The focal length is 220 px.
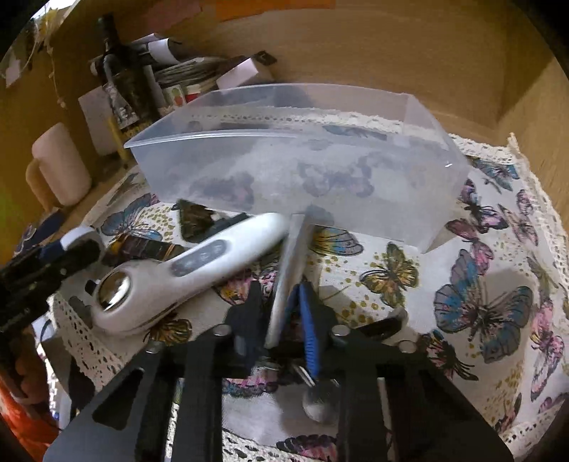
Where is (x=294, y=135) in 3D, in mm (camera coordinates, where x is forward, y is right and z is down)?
(108, 8, -53)

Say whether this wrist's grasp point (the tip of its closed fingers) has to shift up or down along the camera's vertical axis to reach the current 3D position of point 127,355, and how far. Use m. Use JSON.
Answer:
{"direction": "down", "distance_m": 0.044}

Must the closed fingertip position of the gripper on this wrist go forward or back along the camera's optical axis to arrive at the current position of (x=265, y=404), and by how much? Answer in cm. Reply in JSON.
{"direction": "back", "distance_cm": 4.2}

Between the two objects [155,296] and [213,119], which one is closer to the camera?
[155,296]

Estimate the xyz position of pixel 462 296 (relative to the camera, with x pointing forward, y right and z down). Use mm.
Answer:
(107, 126, 42)

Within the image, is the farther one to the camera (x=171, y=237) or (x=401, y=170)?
(x=171, y=237)

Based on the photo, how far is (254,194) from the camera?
0.514ft

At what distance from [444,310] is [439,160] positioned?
9.2cm

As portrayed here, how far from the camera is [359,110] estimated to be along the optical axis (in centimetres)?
22.0

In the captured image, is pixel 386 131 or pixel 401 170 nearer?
pixel 401 170

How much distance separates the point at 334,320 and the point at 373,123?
25.3 centimetres

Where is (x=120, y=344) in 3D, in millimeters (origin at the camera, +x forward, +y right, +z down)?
(110, -110, 76)

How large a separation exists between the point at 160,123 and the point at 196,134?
0.10 metres

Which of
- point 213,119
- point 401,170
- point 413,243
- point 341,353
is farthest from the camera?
point 213,119

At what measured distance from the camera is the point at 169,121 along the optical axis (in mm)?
191

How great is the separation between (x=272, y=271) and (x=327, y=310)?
56 mm

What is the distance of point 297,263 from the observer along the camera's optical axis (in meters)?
0.13

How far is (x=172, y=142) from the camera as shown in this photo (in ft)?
0.44

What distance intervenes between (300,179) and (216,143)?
5.8 cm

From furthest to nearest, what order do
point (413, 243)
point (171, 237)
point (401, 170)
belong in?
point (171, 237) → point (413, 243) → point (401, 170)

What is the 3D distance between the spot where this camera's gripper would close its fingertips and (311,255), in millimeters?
35

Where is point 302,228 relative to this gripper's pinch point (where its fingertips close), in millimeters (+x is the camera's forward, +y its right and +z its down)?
(16, 15, -41)

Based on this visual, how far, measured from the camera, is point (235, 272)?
13.8 centimetres

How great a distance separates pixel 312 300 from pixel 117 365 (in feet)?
0.45

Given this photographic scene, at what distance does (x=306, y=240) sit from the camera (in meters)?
0.14

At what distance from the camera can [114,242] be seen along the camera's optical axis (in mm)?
162

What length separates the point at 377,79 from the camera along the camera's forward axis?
10.58 inches
